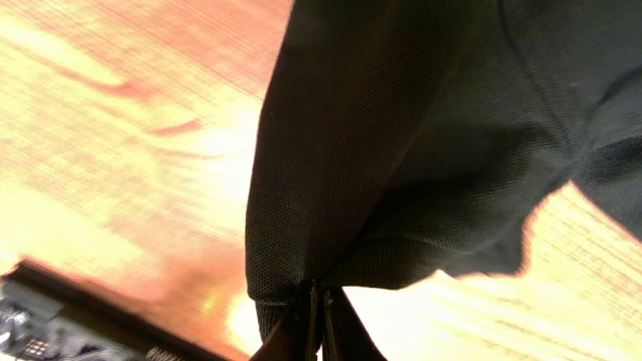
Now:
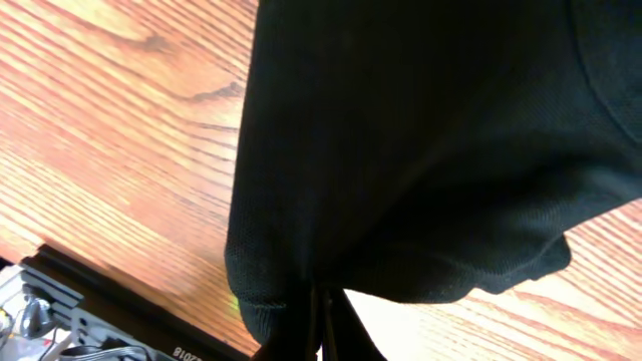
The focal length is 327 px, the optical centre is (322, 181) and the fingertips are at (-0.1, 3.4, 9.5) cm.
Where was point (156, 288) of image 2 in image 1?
[130, 297]
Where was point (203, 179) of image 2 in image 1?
[172, 197]
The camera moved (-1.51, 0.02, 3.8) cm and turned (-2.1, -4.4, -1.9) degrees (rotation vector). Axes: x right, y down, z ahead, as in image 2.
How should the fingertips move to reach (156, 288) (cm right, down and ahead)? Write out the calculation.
In image 1: (130, 297)
Lens distortion: small
Without the rotation = (130, 297) rotated by (2.1, 4.4, 1.9) degrees = (161, 274)
Disparity in y = 274 - 288 = -14 px
Pixels from centre = 274 - 181 = 93 px
Depth = (focal length × move down - pixels from centre × move ahead) / disparity = (327 × 0.02 - 93 × 3.8) / (-14) = (6.54 - 353.4) / (-14) = -346.86 / (-14) = 24.8 cm
Right of the camera = (x - centre x) × depth / focal length = (156 - 322) × 24.8 / 327 = -12.6 cm
Down from the camera = (y - centre y) × depth / focal length = (288 - 181) × 24.8 / 327 = 8.1 cm
From the fingertips = (right, down, depth) - fingertips = (-12.6, 8.1, 24.8) - (-0.1, 3.4, 9.5) = (-12.5, 4.7, 15.3) cm
Between the fingers? no
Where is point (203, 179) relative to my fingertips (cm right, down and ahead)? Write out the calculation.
In image 1: (172, 197)
Lens distortion: small
Without the rotation = (172, 197) rotated by (2.1, 4.4, 1.9) degrees = (201, 180)
Disparity in x = 201 - 203 = -2 px, too small to triangulate
Estimated depth ≈ 17.3 cm
Right of the camera = (x - centre x) × depth / focal length = (203 - 322) × 17.3 / 327 = -6.3 cm
Down from the camera = (y - centre y) × depth / focal length = (179 - 181) × 17.3 / 327 = -0.1 cm
From the fingertips = (right, down, depth) - fingertips = (-6.3, -0.1, 17.3) - (-0.1, 3.4, 9.5) = (-6.2, -3.5, 7.8) cm
Between the fingers? no
